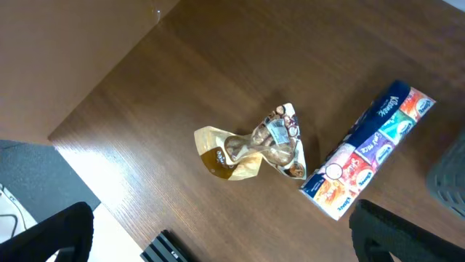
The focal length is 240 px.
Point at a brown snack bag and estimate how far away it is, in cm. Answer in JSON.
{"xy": [231, 153], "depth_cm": 44.2}
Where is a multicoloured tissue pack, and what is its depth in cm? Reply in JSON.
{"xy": [338, 181], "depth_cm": 39.7}
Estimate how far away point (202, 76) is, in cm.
53.6
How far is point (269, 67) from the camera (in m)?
0.520
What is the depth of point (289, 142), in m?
0.436
